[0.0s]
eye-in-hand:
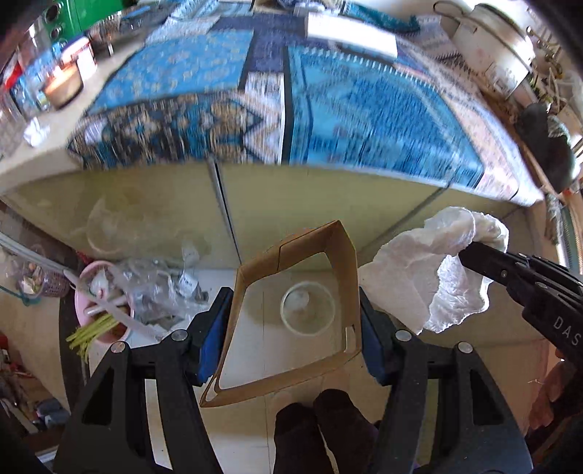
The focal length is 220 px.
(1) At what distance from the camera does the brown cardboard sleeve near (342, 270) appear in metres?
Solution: 0.118
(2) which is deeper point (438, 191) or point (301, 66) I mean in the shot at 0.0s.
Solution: point (438, 191)
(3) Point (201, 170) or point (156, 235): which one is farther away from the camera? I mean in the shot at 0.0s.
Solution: point (156, 235)
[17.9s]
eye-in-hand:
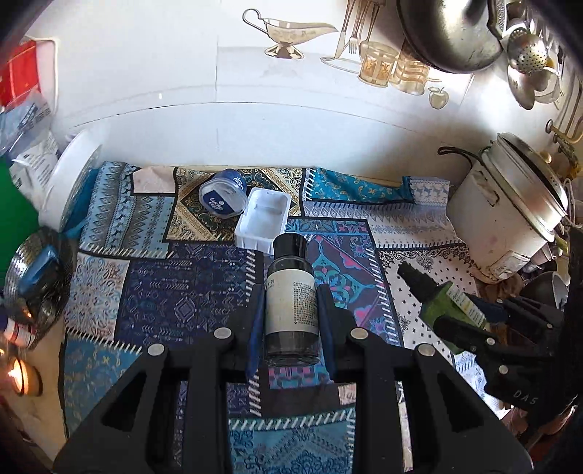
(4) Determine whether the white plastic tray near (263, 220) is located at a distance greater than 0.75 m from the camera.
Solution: no
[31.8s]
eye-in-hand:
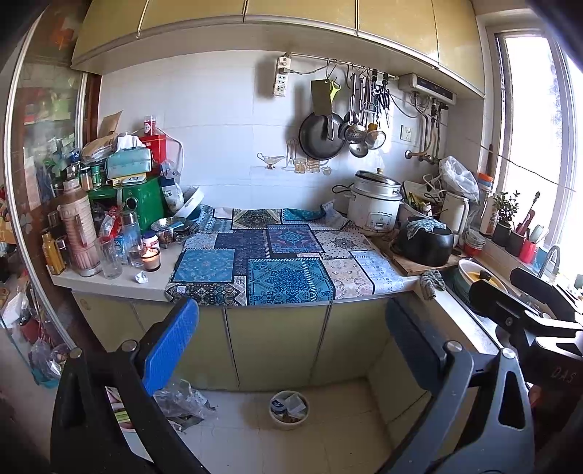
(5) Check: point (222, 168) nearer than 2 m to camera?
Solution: yes
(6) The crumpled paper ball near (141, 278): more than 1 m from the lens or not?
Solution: no
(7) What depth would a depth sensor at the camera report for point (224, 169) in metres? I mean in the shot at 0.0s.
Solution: 0.257
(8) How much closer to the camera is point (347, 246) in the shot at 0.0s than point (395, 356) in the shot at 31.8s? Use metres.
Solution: 0.674
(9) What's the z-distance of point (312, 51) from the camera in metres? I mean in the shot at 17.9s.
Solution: 0.239
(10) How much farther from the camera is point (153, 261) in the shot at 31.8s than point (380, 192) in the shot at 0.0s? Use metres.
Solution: 0.311
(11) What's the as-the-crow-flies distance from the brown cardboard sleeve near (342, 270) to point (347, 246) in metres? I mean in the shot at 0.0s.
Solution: 0.014
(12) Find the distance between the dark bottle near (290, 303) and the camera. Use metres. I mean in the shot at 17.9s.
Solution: 0.102
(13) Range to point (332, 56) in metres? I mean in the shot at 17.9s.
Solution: 0.244
